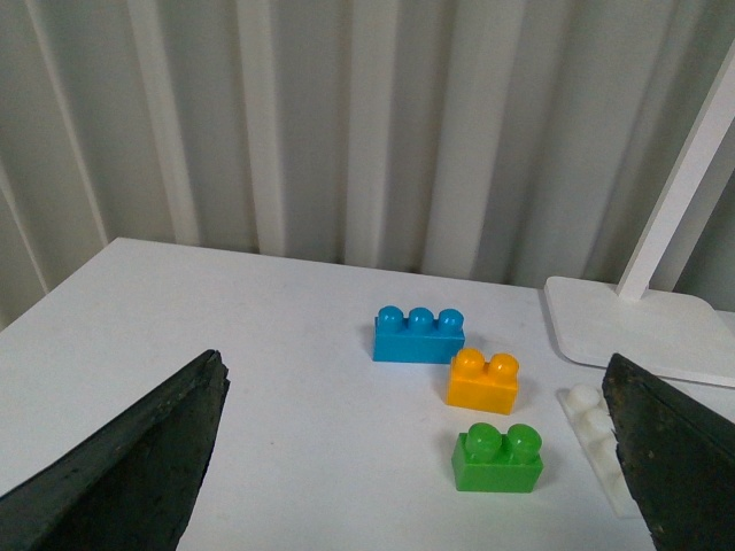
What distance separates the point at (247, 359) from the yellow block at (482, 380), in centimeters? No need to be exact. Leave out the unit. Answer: 25
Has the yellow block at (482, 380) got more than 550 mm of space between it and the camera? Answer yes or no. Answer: No.
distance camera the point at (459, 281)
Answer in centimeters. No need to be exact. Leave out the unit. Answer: 66
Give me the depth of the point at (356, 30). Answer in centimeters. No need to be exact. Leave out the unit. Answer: 56
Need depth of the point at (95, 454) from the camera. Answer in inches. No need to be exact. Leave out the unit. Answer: 3
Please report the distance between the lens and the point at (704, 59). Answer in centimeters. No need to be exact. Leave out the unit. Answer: 54
